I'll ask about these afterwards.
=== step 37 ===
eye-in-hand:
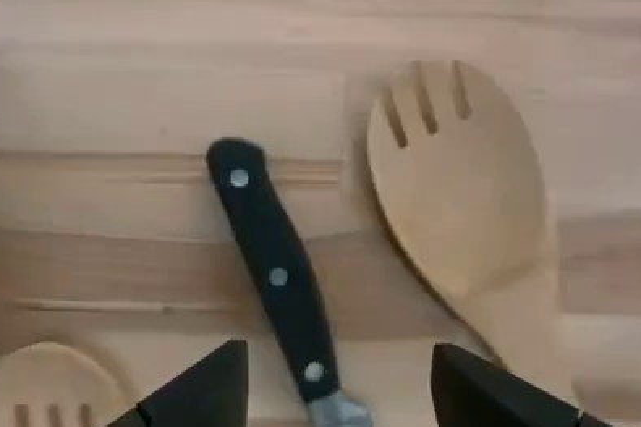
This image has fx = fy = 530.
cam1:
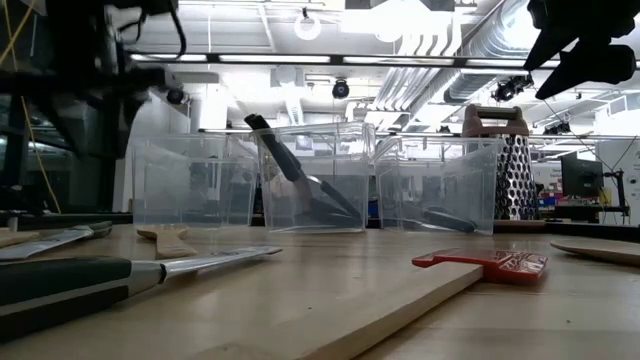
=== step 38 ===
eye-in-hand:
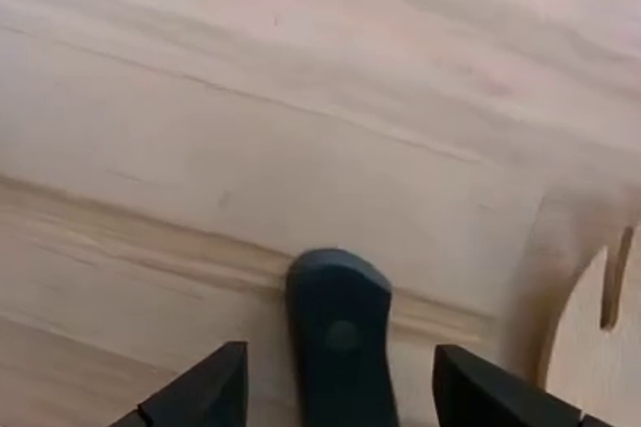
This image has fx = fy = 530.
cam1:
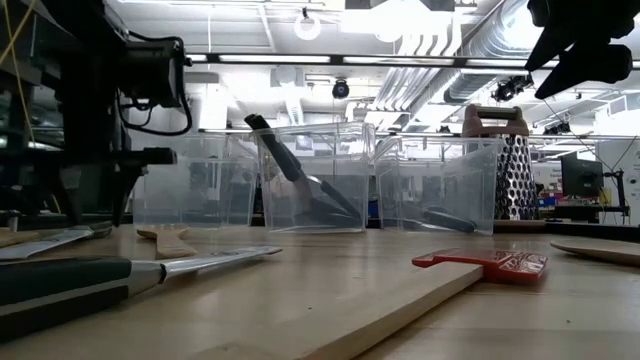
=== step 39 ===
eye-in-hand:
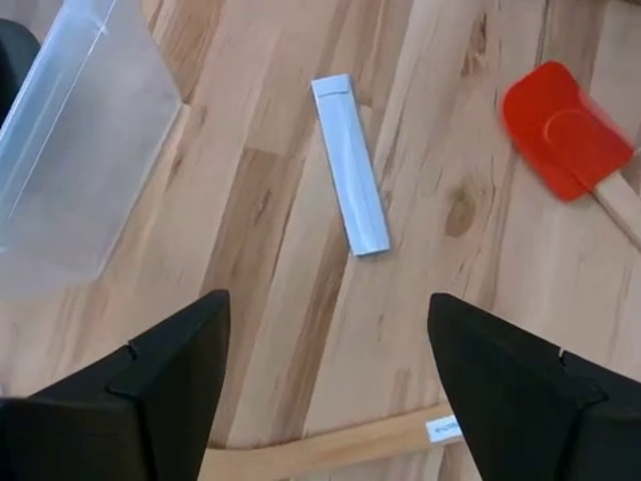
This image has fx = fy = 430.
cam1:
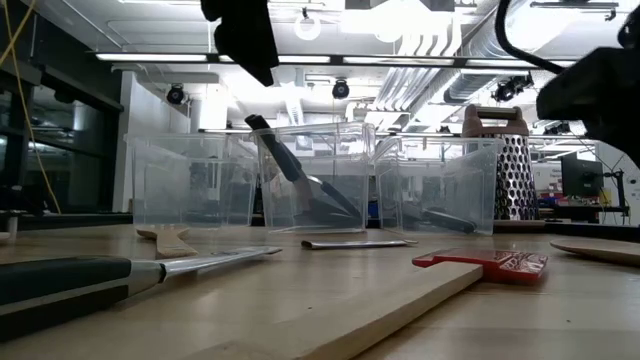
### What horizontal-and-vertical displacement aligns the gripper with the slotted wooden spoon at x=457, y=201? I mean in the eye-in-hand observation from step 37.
Right by 55 millimetres and up by 13 millimetres.

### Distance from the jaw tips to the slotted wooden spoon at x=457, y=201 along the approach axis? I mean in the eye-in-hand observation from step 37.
109 millimetres.

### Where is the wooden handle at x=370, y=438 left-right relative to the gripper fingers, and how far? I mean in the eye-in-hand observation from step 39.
Right by 38 millimetres.

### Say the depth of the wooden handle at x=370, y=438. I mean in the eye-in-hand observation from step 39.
270 millimetres.

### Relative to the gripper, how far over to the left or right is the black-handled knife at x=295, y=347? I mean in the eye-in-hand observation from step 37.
Left by 9 millimetres.

